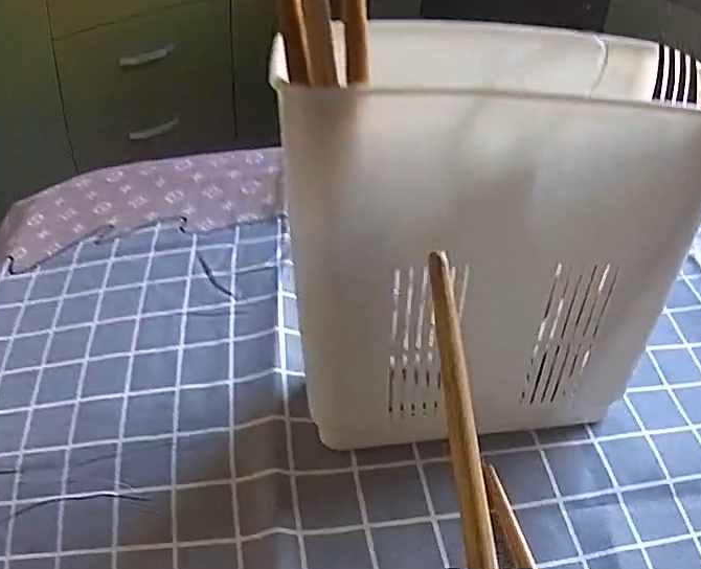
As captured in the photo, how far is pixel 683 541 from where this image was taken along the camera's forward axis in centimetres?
21.9

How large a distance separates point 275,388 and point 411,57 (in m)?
0.156

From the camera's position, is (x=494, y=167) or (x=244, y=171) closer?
(x=494, y=167)

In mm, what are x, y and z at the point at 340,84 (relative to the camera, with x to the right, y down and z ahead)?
(-4, -52, 161)

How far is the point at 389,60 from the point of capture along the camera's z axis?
0.693 ft

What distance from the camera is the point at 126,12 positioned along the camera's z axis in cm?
146.9

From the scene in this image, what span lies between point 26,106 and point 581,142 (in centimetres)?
166.4

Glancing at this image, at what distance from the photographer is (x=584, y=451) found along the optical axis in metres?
0.257

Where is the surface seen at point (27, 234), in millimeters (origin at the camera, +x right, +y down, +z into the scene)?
(-223, -45, 406)

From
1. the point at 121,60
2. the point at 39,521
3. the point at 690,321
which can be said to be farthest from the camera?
the point at 121,60

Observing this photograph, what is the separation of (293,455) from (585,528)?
0.405ft

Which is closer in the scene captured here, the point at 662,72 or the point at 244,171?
the point at 662,72

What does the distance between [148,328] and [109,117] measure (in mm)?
1498

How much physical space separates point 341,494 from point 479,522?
13.6 cm

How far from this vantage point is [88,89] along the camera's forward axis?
1.549 m

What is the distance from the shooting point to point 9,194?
1.609 meters

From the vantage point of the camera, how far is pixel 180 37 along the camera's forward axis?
5.208ft

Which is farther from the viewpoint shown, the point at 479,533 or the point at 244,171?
the point at 244,171

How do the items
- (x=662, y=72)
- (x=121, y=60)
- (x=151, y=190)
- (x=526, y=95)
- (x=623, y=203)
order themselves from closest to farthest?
(x=526, y=95) → (x=623, y=203) → (x=662, y=72) → (x=151, y=190) → (x=121, y=60)

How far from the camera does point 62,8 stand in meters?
1.379

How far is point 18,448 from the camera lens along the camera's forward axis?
270mm

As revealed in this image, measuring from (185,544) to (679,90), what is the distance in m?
0.250

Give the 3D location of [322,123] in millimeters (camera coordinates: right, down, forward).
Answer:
(-8, -42, 164)
